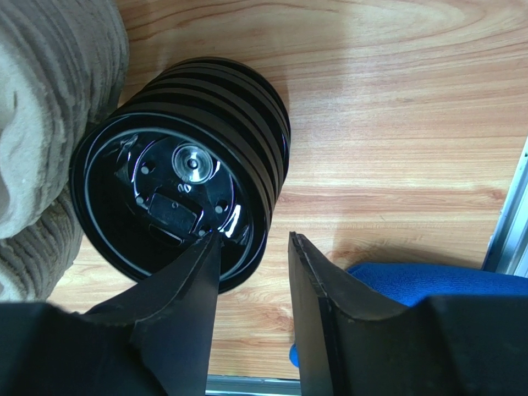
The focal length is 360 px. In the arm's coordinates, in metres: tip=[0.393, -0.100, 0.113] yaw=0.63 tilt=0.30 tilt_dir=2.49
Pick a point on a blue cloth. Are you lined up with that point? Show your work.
Blue cloth: pixel (444, 285)
Going straight down, the gripper lands at: (253, 233)
Gap right in the image ~ 0.130 m
Gap up in the image ~ -0.097 m
Image right, in the arm's axes = (cos(yaw), sin(yaw)) = (cos(0.63), sin(0.63)) = (0.808, 0.589)
Image up, in the arm's axes = (-sin(yaw), cos(yaw)) = (-0.589, 0.808)
Move = gap right * image right + gap up * image up = 0.130 * (0.808, 0.589) + (-0.097) * (-0.589, 0.808) = (0.162, -0.002) m
Target = tip + move = (0.393, -0.100) + (0.162, -0.002) = (0.555, -0.102) m
Length of the move = sqrt(0.162**2 + (-0.002)**2) = 0.162 m
Lined up (within 0.02 m)? 0.162 >= 0.02, so no
